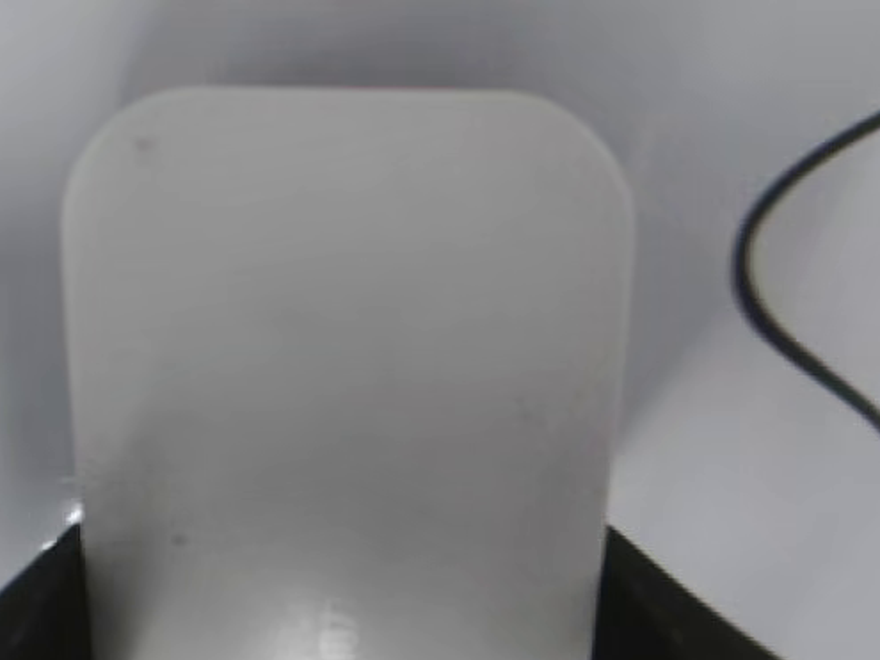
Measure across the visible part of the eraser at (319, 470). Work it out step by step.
Real span ~ 6.0 cm
Edges: (77, 470), (608, 470)
Apparent span = 608 - 77 = 531 px
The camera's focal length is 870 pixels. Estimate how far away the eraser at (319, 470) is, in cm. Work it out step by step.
Depth = focal length * real span / apparent span = 870 * 6.0 / 531 = 9.8 cm
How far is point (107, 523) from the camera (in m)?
0.10
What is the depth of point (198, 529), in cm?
9.9
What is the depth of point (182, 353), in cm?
9.4
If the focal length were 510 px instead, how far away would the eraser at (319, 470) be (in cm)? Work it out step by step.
Depth = focal length * real span / apparent span = 510 * 6.0 / 531 = 5.8 cm
